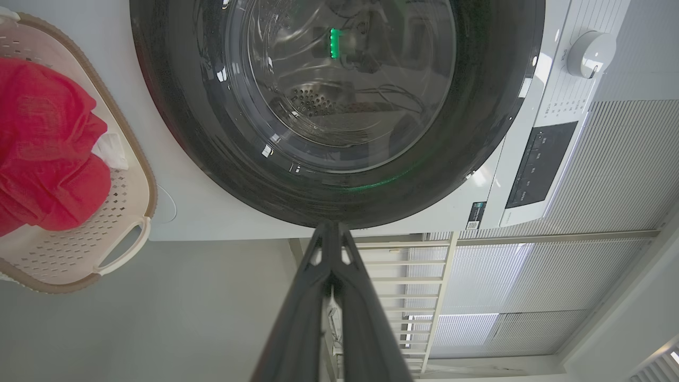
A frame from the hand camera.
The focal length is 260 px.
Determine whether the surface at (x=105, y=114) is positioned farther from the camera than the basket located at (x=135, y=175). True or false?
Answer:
False
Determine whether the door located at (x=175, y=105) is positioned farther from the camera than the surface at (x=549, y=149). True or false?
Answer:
False
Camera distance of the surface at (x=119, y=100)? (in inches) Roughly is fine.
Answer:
The depth is 14 in.
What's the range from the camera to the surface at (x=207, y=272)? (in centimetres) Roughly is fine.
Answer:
The camera is 79 cm from the surface at (x=207, y=272).
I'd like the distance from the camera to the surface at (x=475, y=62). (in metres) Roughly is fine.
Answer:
Looks like 0.31 m.
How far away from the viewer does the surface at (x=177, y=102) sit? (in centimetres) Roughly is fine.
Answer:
It's 33 cm away.
